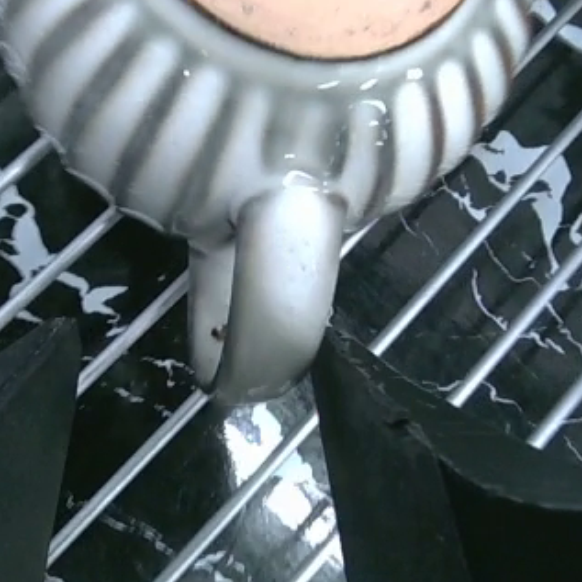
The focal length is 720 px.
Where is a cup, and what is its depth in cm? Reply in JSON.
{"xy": [261, 78], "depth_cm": 10.2}
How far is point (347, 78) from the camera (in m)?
0.102
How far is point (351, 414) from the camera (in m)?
0.119
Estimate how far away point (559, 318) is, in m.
0.235
